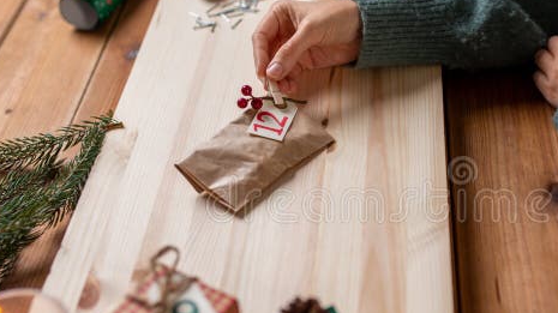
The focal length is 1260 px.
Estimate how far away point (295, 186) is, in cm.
104.1
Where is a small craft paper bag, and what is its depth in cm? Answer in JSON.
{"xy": [250, 160], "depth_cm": 104.9}
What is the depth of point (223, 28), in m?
1.231
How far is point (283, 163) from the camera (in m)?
1.054
